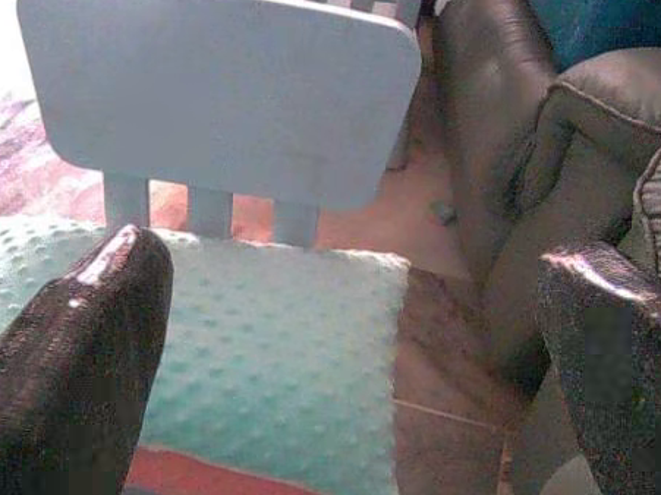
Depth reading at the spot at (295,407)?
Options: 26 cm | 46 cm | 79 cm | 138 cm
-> 46 cm
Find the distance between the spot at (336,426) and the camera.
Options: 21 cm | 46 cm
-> 46 cm
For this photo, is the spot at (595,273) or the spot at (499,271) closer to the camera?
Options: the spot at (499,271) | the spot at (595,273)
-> the spot at (595,273)
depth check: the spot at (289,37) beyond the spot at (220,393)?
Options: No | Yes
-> Yes
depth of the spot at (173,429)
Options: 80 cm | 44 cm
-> 44 cm
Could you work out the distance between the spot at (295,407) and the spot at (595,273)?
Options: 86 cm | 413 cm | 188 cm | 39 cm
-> 39 cm
